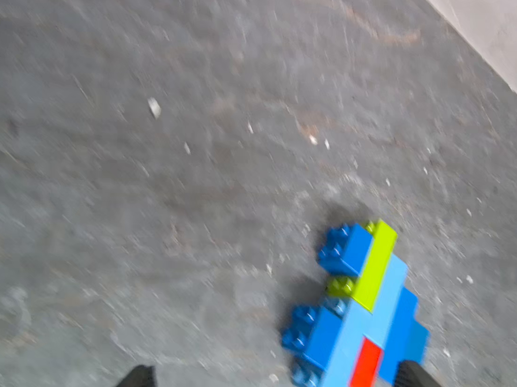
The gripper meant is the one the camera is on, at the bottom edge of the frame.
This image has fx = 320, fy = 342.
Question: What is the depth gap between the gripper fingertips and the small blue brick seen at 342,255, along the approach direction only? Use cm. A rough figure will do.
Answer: 12 centimeters.

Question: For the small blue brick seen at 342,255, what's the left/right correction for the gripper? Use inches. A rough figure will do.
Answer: Right 2 inches.

